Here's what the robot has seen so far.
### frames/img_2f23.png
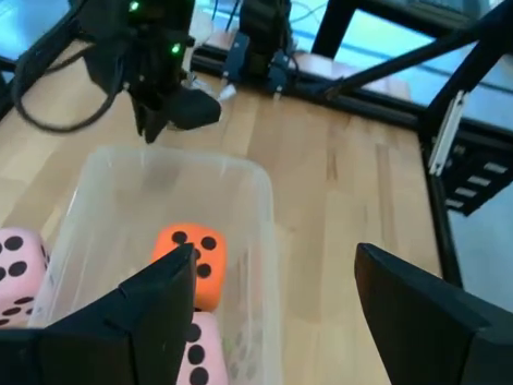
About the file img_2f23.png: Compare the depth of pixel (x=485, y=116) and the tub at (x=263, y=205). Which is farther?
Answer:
pixel (x=485, y=116)
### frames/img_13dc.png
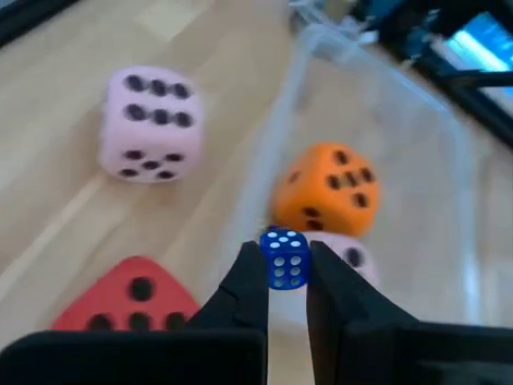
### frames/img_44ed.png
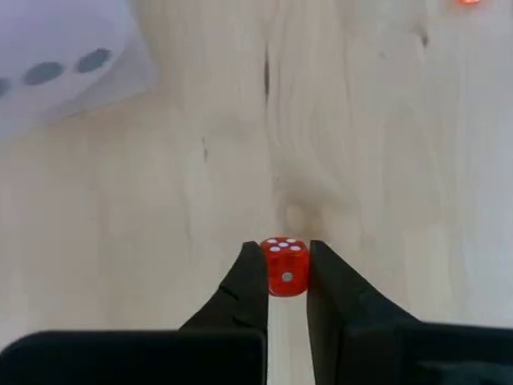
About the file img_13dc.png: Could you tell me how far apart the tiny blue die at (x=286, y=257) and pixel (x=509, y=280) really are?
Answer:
~0.571 m
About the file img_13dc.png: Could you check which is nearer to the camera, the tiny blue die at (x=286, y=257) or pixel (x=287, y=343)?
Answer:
the tiny blue die at (x=286, y=257)
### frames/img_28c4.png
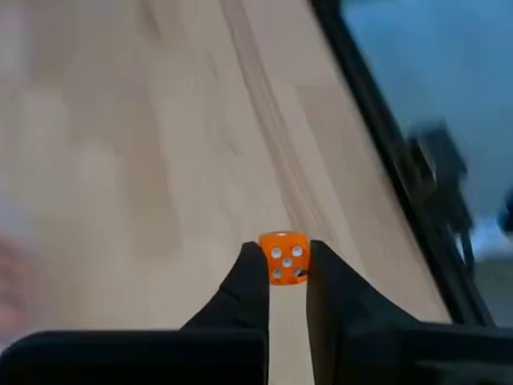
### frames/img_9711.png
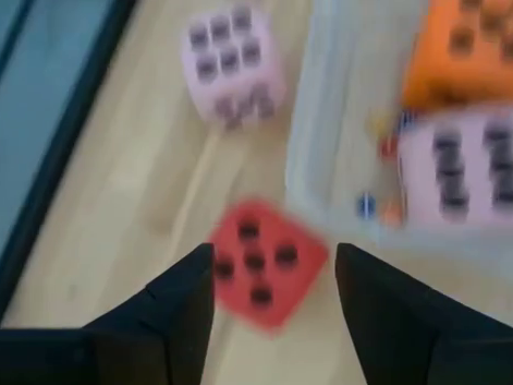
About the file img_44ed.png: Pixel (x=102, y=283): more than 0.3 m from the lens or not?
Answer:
nope
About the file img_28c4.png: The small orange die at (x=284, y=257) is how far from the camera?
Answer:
~0.094 m
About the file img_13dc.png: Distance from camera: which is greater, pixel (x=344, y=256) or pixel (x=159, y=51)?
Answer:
pixel (x=159, y=51)
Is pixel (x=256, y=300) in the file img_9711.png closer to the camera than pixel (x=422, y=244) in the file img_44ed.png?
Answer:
nope
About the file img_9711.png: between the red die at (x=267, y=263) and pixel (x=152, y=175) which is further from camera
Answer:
pixel (x=152, y=175)
